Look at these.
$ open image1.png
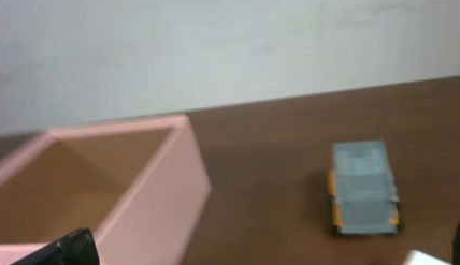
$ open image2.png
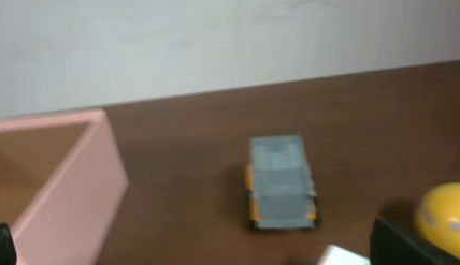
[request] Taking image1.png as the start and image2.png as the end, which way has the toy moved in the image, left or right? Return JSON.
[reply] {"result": "left"}
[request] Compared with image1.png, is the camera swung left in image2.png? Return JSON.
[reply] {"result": "no"}
